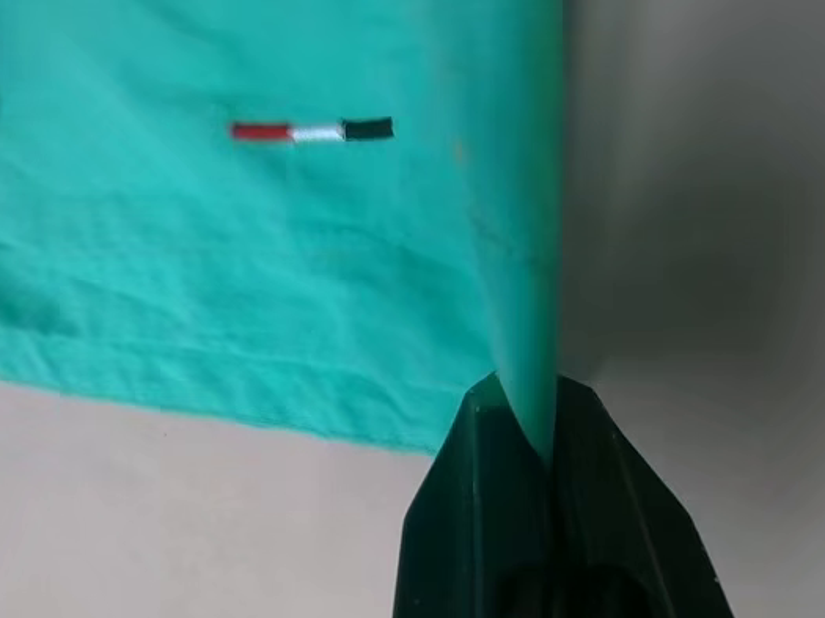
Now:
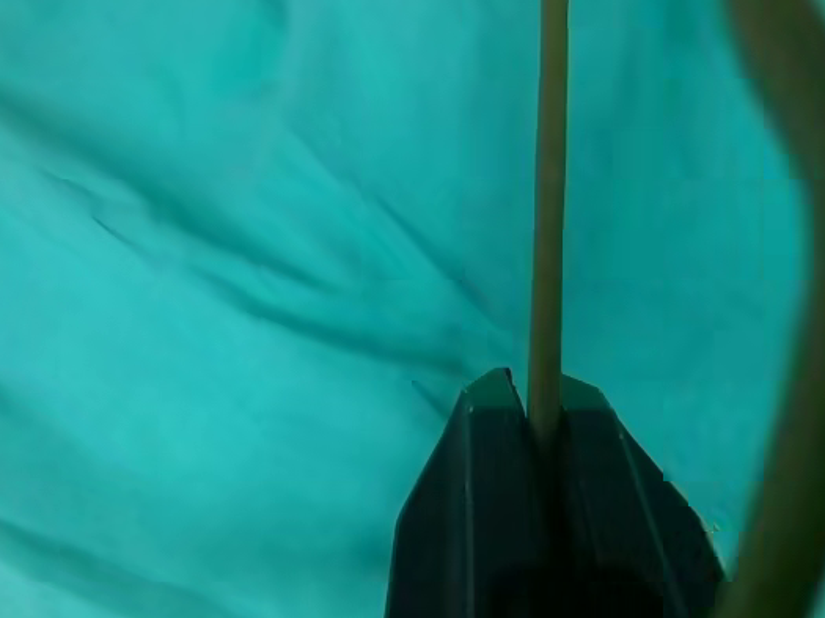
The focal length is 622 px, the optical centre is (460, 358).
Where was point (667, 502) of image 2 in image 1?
on the gripper
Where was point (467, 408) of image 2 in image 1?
on the gripper
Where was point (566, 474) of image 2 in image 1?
on the gripper
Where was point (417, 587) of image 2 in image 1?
on the gripper
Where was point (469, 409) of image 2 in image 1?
on the gripper
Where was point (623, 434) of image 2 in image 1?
on the gripper
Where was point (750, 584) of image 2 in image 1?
on the gripper
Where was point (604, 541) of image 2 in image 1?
on the gripper
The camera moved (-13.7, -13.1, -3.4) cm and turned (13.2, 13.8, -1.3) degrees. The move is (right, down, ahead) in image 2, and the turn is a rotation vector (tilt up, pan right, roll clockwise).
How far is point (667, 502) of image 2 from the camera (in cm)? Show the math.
Same point in image 1: it moves with the camera, so can't triangulate
Estimated depth ≈ 6.7 cm
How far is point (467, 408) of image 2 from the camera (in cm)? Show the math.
Same point in image 1: it moves with the camera, so can't triangulate
Estimated depth ≈ 7.8 cm
